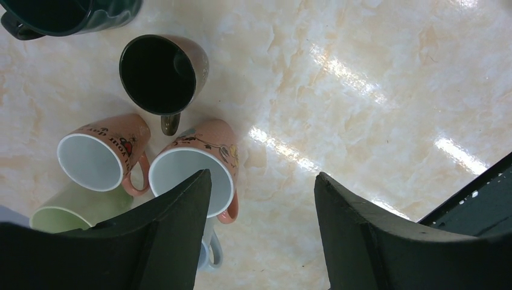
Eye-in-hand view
Sorting the dark teal mug at pixel (34, 18) and the green mug at pixel (79, 208) by pixel row counted from the top, smallest first, which ends up first in the list: the dark teal mug at pixel (34, 18) or the green mug at pixel (79, 208)?
Answer:
The dark teal mug.
From the middle of the image, which direction, left or right, should a sideways sweep go so that it meets the green mug at pixel (79, 208) on its way to the border?
Answer:
Left.
Suppose the green mug at pixel (79, 208) gets nudged to the right in the picture; would it end up more centred?
Answer:
Yes.
